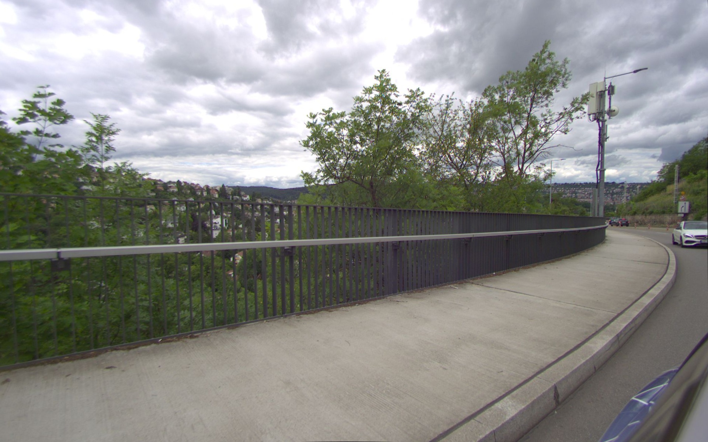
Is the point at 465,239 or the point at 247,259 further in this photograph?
the point at 465,239

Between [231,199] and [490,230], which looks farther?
[490,230]

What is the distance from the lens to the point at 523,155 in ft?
47.7

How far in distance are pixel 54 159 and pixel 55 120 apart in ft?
1.71

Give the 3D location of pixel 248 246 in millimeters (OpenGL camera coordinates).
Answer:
(-1093, -316, -3970)

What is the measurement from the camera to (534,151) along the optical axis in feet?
44.8

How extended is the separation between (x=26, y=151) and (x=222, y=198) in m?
2.29

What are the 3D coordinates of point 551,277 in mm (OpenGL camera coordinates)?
(4178, -1217, -7560)

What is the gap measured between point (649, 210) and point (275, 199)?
3016 inches

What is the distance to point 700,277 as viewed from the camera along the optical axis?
30.6 feet

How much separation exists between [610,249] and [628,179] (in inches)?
3253

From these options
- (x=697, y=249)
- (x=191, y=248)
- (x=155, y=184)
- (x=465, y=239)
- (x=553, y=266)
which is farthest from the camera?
(x=697, y=249)

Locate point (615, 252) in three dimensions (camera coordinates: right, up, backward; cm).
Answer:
(953, -123, -1308)

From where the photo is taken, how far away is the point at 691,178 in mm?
61373

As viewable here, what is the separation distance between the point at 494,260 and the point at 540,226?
2.71 metres

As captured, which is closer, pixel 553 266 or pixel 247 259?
pixel 247 259

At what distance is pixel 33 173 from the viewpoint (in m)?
4.37

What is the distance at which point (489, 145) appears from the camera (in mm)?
12464

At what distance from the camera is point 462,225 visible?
22.7 feet

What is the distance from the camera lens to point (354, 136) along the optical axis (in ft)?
26.4

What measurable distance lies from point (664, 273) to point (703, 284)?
27.3 inches

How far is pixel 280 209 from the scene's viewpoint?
4.41 metres

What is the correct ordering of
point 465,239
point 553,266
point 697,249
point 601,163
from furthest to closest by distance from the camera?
point 601,163 > point 697,249 > point 553,266 > point 465,239
